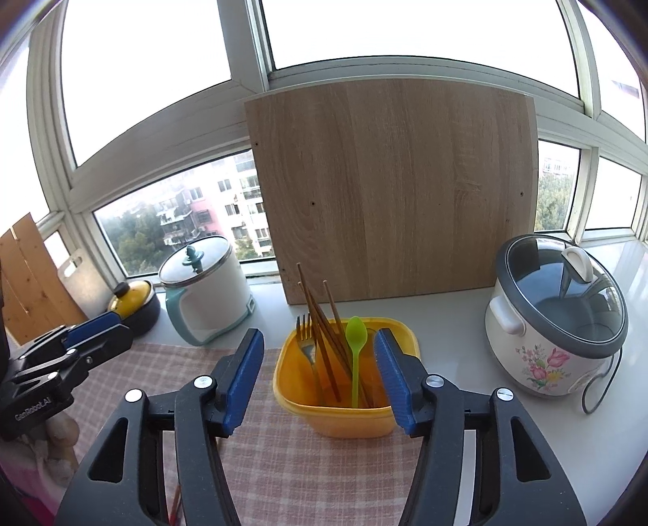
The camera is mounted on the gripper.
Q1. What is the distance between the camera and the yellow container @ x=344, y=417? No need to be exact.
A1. ~7 in

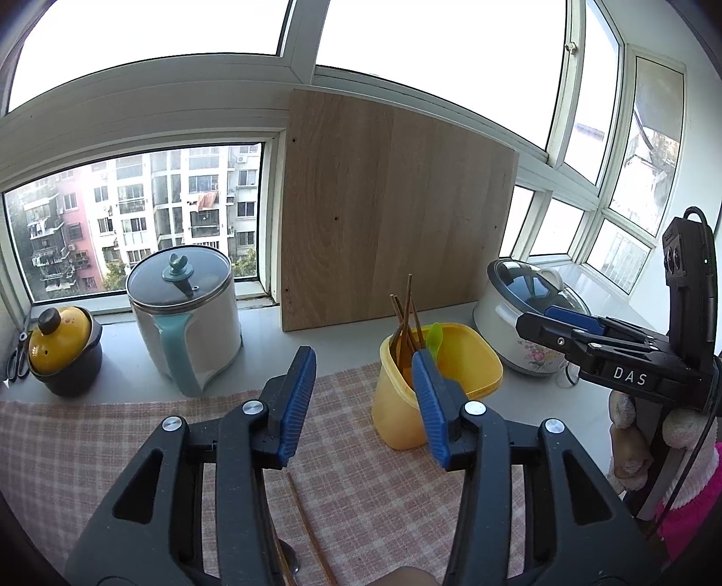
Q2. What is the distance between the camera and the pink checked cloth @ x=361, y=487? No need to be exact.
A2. ~11 in

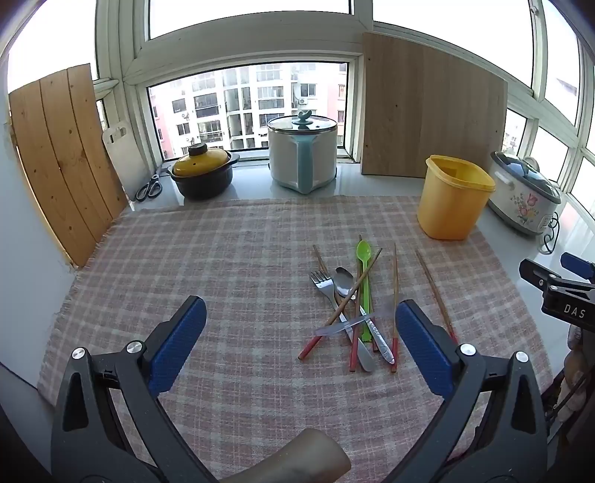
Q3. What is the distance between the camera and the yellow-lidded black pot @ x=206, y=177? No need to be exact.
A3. ~19 in

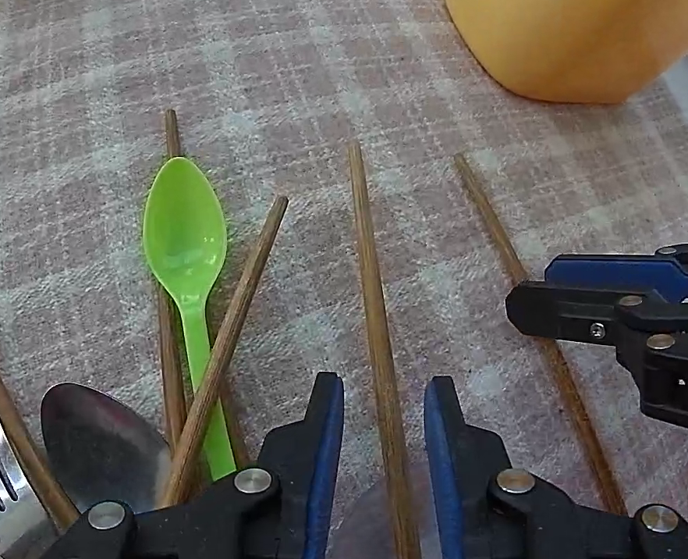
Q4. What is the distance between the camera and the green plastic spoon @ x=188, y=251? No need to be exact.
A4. ~5 in

